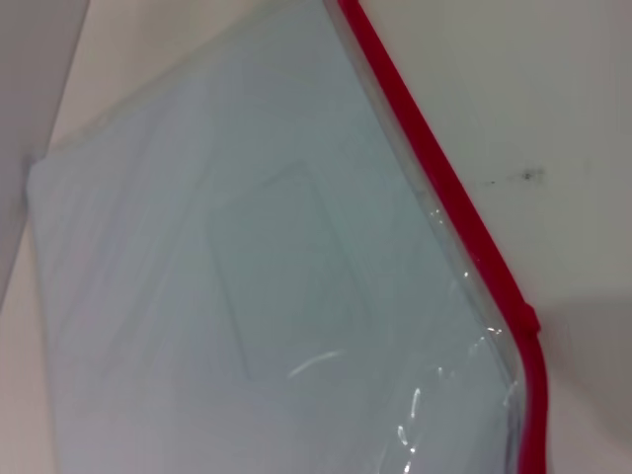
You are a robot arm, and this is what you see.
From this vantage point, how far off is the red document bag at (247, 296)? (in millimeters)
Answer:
260 millimeters
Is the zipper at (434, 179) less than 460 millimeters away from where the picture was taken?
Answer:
Yes
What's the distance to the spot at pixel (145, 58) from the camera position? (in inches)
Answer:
13.8 inches
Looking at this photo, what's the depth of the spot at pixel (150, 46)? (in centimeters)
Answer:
35.3 centimeters
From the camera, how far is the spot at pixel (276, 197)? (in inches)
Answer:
10.7 inches
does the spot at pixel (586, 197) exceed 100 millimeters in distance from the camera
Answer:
Yes
